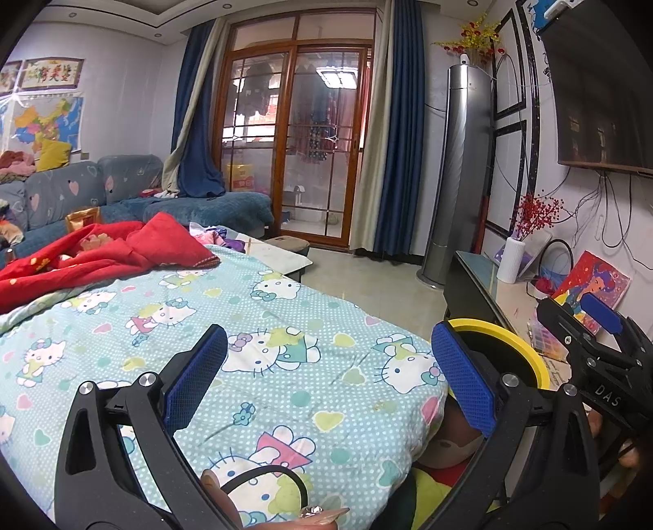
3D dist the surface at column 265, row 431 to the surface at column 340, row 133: 2522 mm
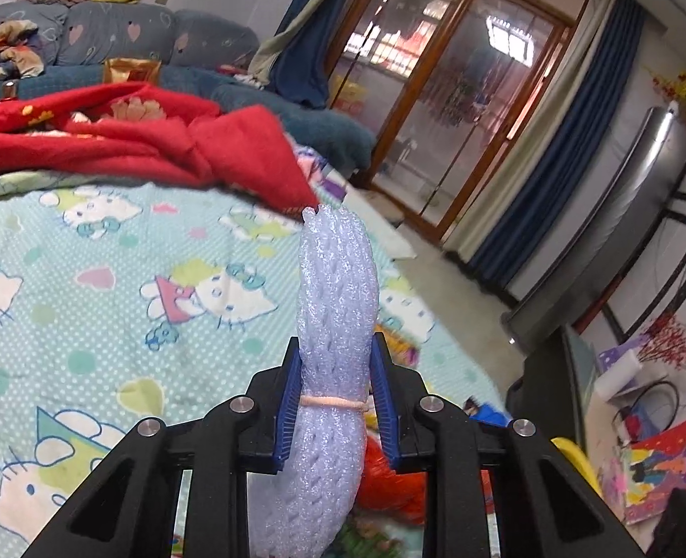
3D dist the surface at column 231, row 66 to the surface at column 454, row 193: 2157 mm
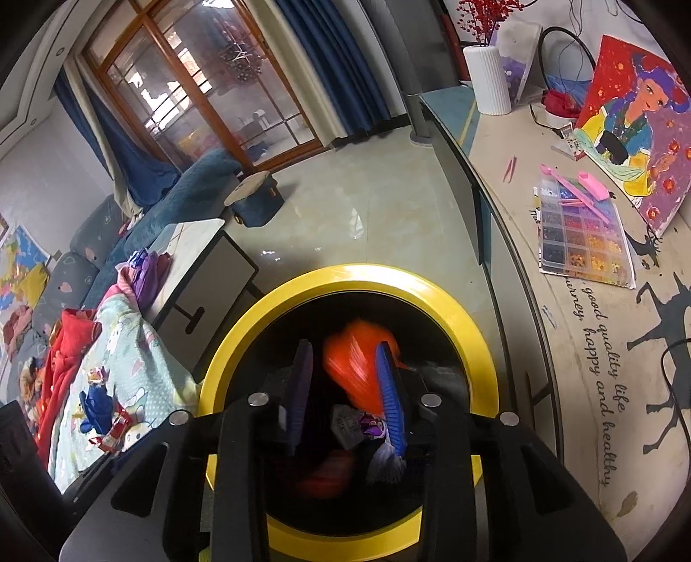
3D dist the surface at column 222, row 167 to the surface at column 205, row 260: 1529 mm
